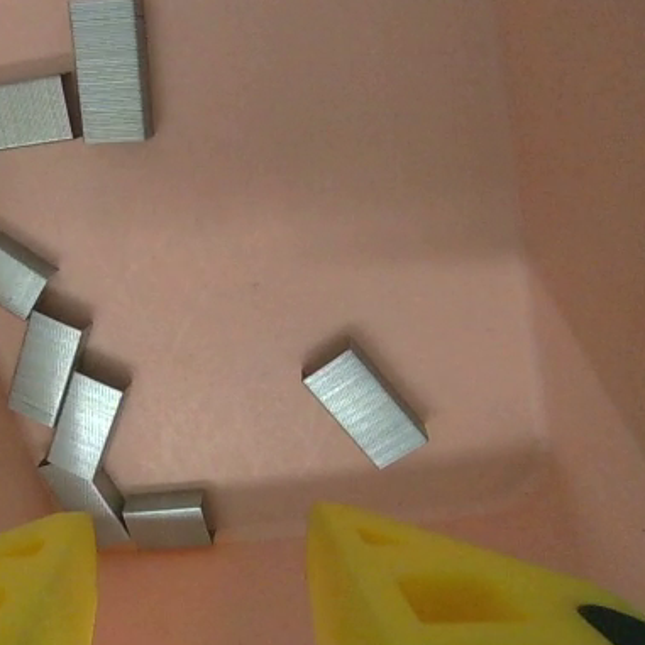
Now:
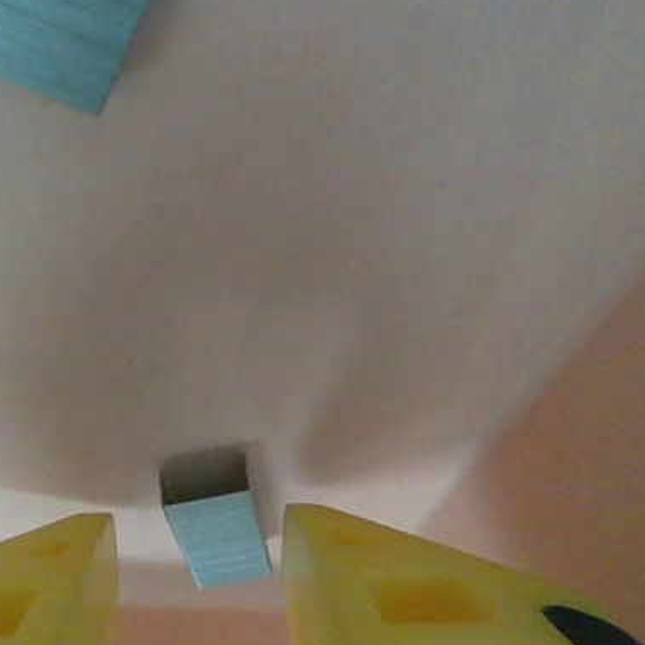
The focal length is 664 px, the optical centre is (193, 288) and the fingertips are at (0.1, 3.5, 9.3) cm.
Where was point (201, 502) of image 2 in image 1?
[326, 365]
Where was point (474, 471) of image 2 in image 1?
[534, 275]
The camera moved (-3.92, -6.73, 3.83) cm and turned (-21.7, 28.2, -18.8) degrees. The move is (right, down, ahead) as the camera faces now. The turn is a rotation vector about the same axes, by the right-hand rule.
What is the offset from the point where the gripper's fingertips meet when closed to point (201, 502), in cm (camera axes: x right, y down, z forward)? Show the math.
Match in image 1: (326, 365)
Lens distortion: small
Corrected for the turn = (326, 365) rotated by (21.7, -28.2, 18.8) degrees = (3, 91)
Shift in y = 91 − 502 = -411 px
Pixels from centre = 91 − 288 = -197 px
Depth = (focal length × move down − pixels from centre × move ahead) ÷ shift = (664 × (-6.73) − (-197) × 3.83) ÷ (-411) = (-4468.72 − (-754.51)) ÷ (-411) = -3714.21 ÷ (-411) = 9.0 cm
Right of the camera = (x − centre x) × depth ÷ focal length = (201 − 193) × 9.0 ÷ 664 = 0.1 cm
Down from the camera = (y − centre y) × depth ÷ focal length = (502 − 288) × 9.0 ÷ 664 = 2.9 cm
Offset = (right, down, depth) − fingertips = (0.1, 2.9, 9.0) − (0.1, 3.5, 9.3) = (0.0, -0.6, -0.3) cm
Between the fingers? yes
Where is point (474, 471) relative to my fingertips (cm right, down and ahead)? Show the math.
Match in image 1: (534, 275)
Lens distortion: small
Corrected for the turn = (534, 275) rotated by (21.7, -28.2, 18.8) degrees = (219, 81)
Shift in y = 81 − 471 = -390 px
Pixels from centre = 81 − 288 = -207 px
Depth = (focal length × move down − pixels from centre × move ahead) ÷ shift = (664 × (-6.73) − (-207) × 3.83) ÷ (-390) = (-4468.72 − (-792.81)) ÷ (-390) = -3675.91 ÷ (-390) = 9.4 cm
Right of the camera = (x − centre x) × depth ÷ focal length = (474 − 193) × 9.4 ÷ 664 = 4.0 cm
Down from the camera = (y − centre y) × depth ÷ focal length = (471 − 288) × 9.4 ÷ 664 = 2.6 cm
Offset = (right, down, depth) − fingertips = (4.0, 2.6, 9.4) − (0.1, 3.5, 9.3) = (3.9, -0.9, 0.1) cm
Between the fingers? maybe
